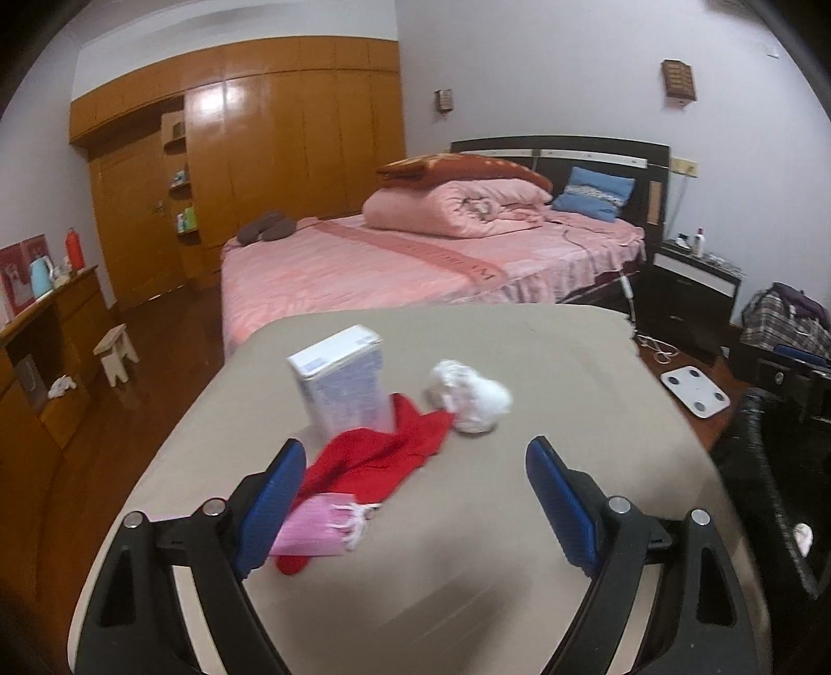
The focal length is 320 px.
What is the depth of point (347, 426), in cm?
21.3
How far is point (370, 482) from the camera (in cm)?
21.3
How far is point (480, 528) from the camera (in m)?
0.191
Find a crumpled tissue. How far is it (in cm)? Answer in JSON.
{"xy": [469, 397], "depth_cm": 24.7}
